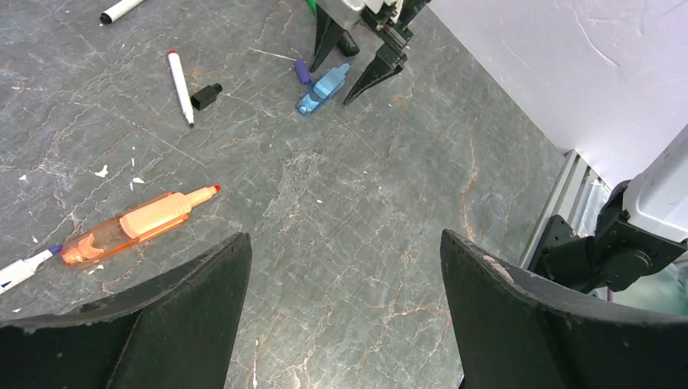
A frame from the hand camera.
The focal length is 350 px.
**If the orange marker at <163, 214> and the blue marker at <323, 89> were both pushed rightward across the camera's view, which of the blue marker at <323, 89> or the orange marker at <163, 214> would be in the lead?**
the blue marker

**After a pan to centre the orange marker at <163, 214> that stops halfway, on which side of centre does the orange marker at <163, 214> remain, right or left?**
left

